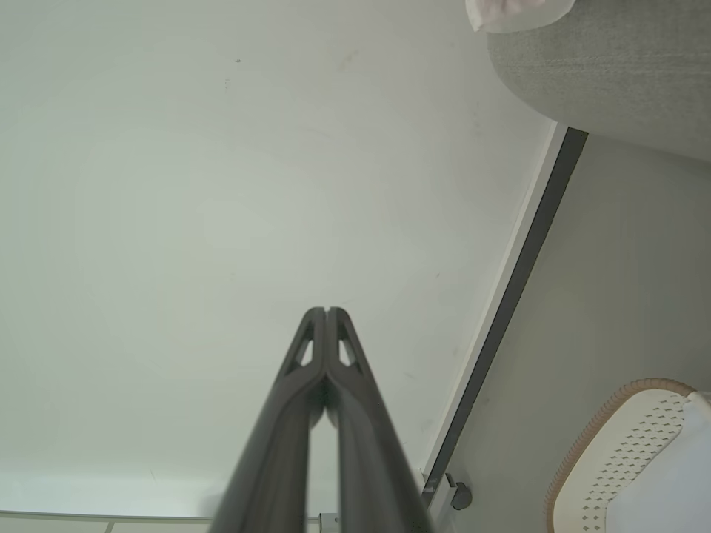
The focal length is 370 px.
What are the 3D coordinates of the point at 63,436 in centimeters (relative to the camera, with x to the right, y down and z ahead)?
(-75.1, 43.4, 82.3)

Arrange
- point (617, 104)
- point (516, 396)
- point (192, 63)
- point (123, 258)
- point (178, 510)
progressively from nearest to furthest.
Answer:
point (617, 104), point (192, 63), point (123, 258), point (516, 396), point (178, 510)

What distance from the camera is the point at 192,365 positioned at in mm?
770

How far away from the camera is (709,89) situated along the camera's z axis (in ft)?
0.581

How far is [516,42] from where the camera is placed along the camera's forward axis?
309 mm

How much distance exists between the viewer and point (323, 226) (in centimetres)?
66.8

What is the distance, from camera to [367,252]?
698 millimetres

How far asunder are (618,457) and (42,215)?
0.937 m

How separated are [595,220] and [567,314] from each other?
6.71 inches

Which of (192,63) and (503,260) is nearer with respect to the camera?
(192,63)

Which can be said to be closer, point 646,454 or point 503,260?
point 646,454

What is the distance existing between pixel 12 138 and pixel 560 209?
3.156 feet

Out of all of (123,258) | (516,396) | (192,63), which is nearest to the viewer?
(192,63)

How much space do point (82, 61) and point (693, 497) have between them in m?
0.959

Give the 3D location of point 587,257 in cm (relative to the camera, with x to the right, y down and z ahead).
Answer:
(39.9, -1.4, 64.4)

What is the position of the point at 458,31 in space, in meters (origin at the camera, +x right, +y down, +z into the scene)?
(0.150, -0.346, 0.561)

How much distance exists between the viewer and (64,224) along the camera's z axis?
1.998ft

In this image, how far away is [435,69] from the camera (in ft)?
1.901

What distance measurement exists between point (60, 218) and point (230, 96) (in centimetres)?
37.8

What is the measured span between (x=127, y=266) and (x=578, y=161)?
33.87 inches

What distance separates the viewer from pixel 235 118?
22.66 inches

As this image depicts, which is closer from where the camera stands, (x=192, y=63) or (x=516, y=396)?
(x=192, y=63)

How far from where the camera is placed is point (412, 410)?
898 millimetres
